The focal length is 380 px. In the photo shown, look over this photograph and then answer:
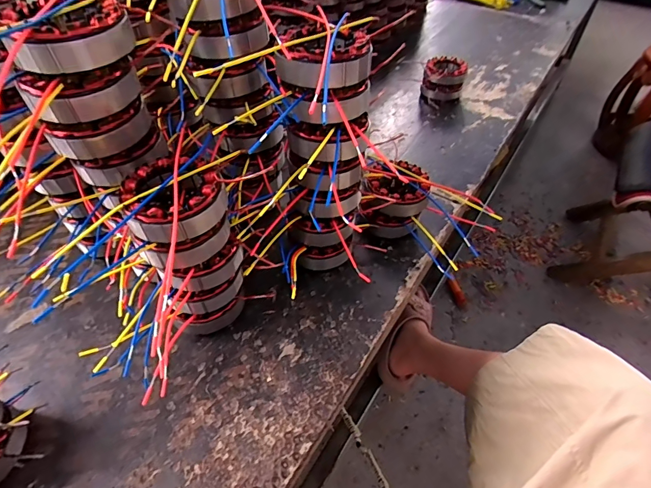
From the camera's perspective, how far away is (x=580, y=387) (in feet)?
1.535

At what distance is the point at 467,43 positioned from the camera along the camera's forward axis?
107.0cm

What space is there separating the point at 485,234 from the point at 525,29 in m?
0.596

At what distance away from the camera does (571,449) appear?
42.2 centimetres

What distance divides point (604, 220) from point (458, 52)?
69.3cm

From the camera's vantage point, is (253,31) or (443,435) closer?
(253,31)

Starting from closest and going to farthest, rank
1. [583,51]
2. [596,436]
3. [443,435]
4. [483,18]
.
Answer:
[596,436], [443,435], [483,18], [583,51]

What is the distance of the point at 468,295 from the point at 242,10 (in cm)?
95.8

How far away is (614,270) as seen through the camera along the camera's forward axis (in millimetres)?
1040

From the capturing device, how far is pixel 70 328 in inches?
17.46

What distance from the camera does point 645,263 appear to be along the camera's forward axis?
0.961m

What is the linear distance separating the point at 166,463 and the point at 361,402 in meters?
0.487

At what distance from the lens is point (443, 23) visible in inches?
45.04

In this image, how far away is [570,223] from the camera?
1.257 meters

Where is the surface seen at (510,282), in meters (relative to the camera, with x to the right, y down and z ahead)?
(0.549, 0.115, 1.135)

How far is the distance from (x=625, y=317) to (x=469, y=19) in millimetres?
961

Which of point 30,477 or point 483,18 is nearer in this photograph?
point 30,477

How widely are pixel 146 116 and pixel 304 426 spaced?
1.097 feet

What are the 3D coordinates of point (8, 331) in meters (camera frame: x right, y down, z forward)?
(-0.366, 0.102, 0.446)

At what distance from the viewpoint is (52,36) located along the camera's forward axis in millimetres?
267

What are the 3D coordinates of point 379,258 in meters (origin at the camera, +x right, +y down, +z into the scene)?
(0.073, 0.020, 0.519)

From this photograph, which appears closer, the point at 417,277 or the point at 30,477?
the point at 30,477

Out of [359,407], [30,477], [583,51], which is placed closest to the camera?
[30,477]
